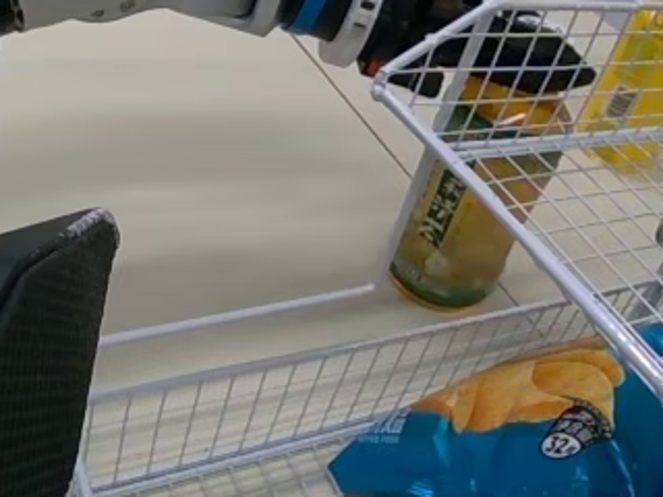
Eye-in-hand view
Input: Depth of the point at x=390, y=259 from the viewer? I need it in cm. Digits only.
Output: 44.5
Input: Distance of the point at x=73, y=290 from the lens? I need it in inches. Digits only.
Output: 3.4
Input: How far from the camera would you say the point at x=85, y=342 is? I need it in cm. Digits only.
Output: 9.2
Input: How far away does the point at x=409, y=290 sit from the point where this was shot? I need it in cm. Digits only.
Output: 44.1
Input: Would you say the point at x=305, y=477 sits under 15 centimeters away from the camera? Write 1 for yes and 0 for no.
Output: 0
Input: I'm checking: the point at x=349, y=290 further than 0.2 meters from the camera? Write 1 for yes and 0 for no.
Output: 1
